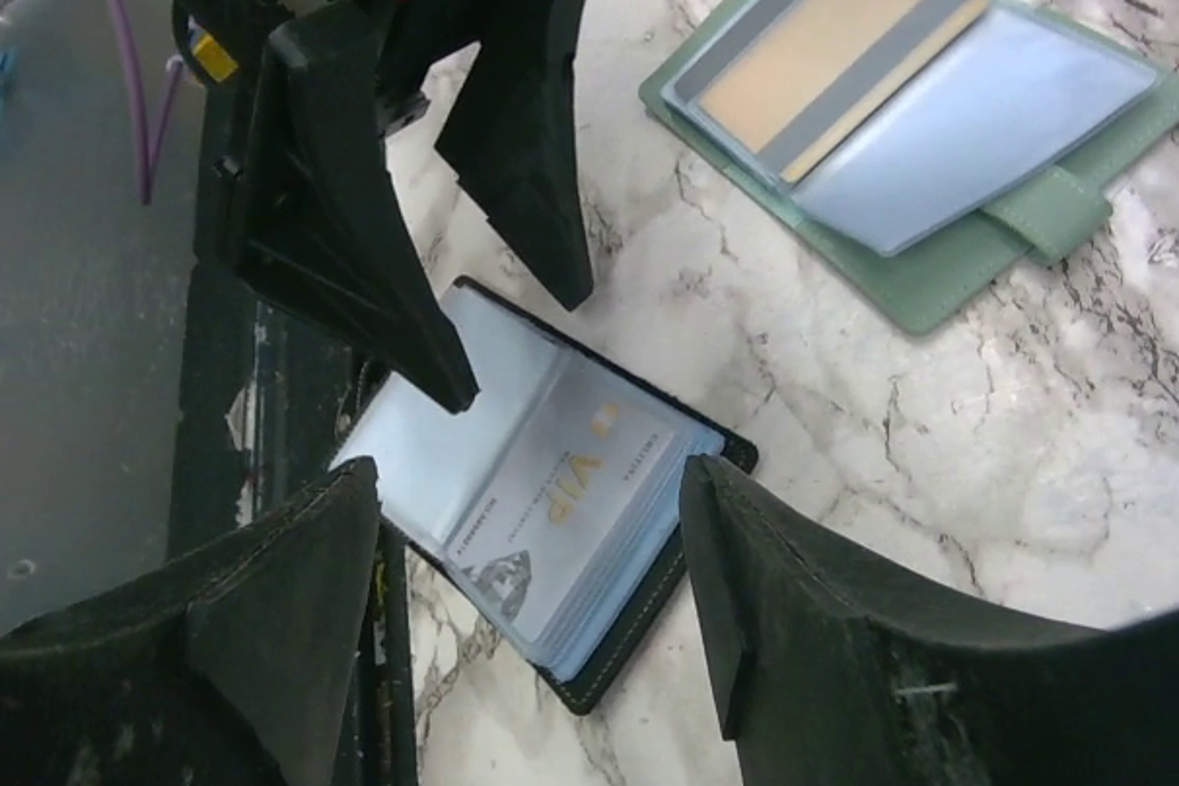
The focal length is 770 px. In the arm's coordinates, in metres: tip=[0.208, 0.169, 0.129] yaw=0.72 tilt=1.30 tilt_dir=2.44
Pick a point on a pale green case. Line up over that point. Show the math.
Pale green case: pixel (1051, 214)
Spot straight below the gripper: (723, 561)
Error right in the picture ≈ 0.111 m
Error up in the picture ≈ 0.085 m
Picture right, in the arm's axes = (cos(yaw), sin(yaw)) = (cos(0.72), sin(0.72)) = (0.752, 0.659)
Picture up, in the arm's axes = (-sin(yaw), cos(yaw)) = (-0.659, 0.752)
Move = error right × picture right + error up × picture up = 0.111 × (0.752, 0.659) + 0.085 × (-0.659, 0.752) = (0.027, 0.137) m
New position = tip + move = (0.208, 0.169) + (0.027, 0.137) = (0.235, 0.306) m
Length of the move = √(0.027² + 0.137²) = 0.140 m
Lined up before the move (within 0.02 m)? 0.140 ≥ 0.02, so no
